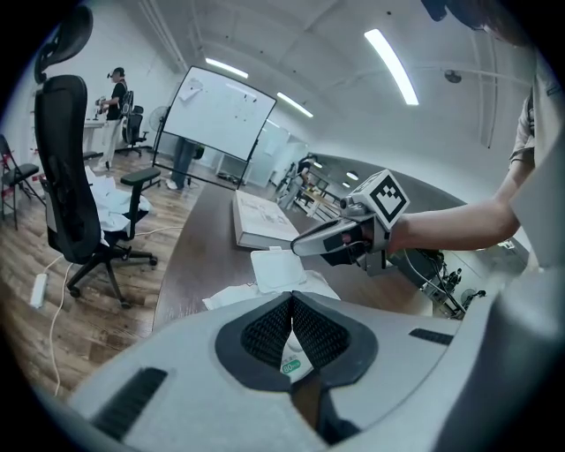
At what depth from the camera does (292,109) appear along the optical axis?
385.4 cm

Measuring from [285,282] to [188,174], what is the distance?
2050 mm

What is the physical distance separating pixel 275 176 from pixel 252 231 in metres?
5.248

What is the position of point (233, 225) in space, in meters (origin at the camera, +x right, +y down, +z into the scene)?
(-0.135, -0.001, 0.325)

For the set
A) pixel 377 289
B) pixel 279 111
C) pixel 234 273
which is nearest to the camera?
pixel 234 273

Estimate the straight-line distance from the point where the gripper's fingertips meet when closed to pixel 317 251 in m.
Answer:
0.095

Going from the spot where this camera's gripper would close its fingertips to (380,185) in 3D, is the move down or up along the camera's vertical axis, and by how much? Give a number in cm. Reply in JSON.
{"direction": "up", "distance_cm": 10.9}

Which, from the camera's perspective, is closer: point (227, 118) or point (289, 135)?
point (227, 118)

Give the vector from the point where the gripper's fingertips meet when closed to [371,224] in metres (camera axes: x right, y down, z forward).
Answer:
(0.109, -0.055, 0.057)

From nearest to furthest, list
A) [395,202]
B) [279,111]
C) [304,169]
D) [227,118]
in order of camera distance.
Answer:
[395,202] < [227,118] < [304,169] < [279,111]

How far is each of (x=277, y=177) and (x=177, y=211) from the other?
426.6cm

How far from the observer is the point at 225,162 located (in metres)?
3.957

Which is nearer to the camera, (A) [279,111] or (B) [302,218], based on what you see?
(B) [302,218]

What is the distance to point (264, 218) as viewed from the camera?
1.183 feet

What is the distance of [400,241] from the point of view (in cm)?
18.4

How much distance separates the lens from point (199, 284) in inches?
6.09

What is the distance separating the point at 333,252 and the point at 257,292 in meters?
0.146

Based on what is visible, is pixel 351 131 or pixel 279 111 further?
pixel 279 111

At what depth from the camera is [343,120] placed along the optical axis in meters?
3.544

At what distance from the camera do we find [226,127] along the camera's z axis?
52.78 inches

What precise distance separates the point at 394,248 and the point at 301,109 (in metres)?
4.612

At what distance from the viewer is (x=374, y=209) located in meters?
0.159

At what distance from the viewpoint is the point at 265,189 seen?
4717mm

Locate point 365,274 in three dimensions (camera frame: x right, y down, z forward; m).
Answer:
(0.292, 0.184, 0.441)

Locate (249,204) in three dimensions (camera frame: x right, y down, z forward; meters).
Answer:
(-0.115, -0.066, 0.398)

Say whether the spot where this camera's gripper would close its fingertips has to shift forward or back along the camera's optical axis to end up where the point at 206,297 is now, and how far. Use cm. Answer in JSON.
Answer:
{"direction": "forward", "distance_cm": 3.5}

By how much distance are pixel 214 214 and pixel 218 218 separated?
2.1 cm
